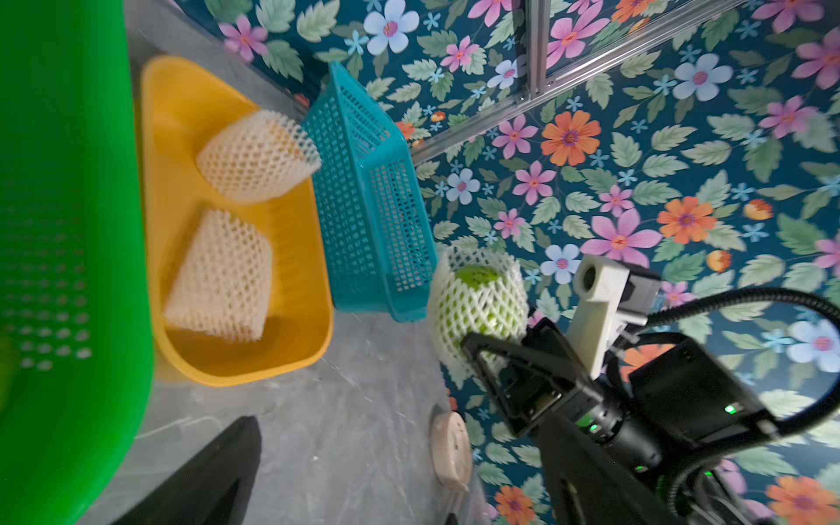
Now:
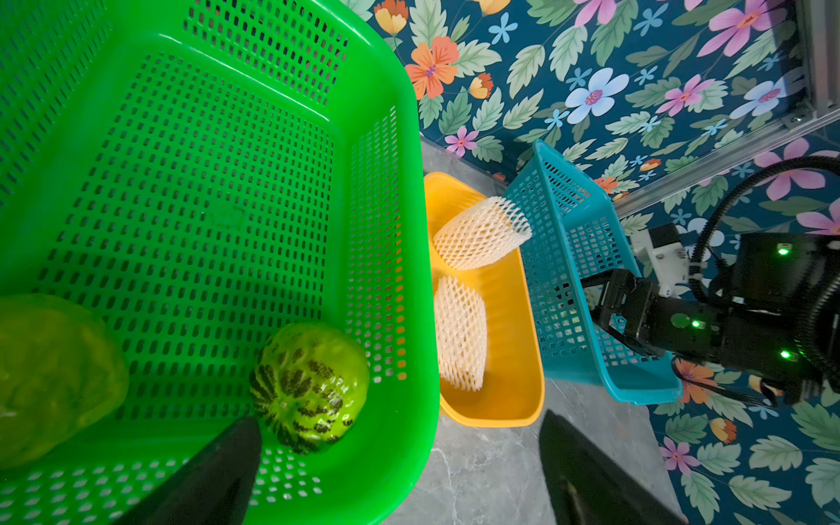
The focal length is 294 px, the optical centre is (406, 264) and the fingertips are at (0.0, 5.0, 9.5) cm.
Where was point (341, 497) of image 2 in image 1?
out of view
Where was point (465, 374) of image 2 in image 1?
[244, 326]
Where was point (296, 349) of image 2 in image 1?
out of view
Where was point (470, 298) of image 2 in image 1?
[248, 237]
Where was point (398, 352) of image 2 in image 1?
[78, 319]
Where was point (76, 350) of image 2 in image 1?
out of view
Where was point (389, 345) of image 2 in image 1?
[63, 311]
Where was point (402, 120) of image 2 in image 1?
out of view
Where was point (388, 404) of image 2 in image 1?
[62, 395]
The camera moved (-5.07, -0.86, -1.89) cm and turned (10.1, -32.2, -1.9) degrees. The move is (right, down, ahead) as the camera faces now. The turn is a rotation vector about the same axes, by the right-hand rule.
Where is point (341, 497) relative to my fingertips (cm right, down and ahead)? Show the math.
Same point in image 1: out of view, so can't triangulate
Estimated depth ≈ 14.5 cm
Right of the camera ≈ -3.2 cm
Down from the camera ≈ 10.8 cm
From the fingertips = (right, down, depth) − fingertips = (-3.2, 10.8, 14.5) − (0.0, 5.0, 9.5) = (-3.2, 5.8, 5.0) cm
Between the fingers? no
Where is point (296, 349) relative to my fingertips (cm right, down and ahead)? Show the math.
Same point in image 1: out of view, so can't triangulate
Estimated depth ≈ 17.2 cm
Right of the camera ≈ -6.4 cm
Down from the camera ≈ 4.7 cm
From the fingertips = (right, down, depth) − fingertips = (-6.4, 4.7, 17.2) − (0.0, 5.0, 9.5) = (-6.4, -0.3, 7.7) cm
Between the fingers? no
